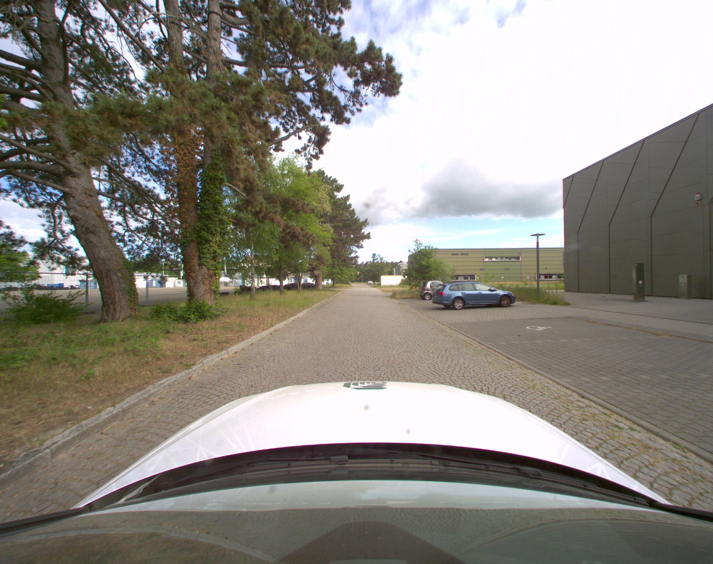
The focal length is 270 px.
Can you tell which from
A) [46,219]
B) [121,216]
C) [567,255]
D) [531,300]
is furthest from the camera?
[567,255]

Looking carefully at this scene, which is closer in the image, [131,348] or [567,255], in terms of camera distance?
[131,348]

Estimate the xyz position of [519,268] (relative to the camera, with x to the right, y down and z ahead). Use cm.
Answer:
(4585, -347, 7725)

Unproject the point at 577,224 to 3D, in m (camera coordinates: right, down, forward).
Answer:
(17.92, -4.54, 22.12)

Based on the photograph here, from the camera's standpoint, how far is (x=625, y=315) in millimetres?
9953

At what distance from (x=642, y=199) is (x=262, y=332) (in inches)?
933

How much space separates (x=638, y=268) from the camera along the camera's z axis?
46.4 feet

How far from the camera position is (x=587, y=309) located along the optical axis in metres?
11.9

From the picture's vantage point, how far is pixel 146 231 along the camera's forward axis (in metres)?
12.6

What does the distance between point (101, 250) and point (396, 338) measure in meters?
8.77

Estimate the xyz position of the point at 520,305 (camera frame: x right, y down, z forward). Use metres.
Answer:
(8.81, 1.35, 14.82)

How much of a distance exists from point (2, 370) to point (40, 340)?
7.98ft

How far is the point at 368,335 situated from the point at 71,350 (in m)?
5.78

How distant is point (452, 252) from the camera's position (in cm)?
7719

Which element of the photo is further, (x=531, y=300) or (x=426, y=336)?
(x=531, y=300)

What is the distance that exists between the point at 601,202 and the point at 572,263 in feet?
16.8

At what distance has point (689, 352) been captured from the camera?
17.8ft

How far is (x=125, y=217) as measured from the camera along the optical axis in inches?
516

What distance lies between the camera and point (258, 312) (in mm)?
10969

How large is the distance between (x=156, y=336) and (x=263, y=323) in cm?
329

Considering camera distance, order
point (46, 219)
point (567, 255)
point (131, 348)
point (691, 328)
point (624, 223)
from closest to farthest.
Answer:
point (131, 348) → point (691, 328) → point (46, 219) → point (624, 223) → point (567, 255)

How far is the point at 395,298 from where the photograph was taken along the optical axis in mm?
24254
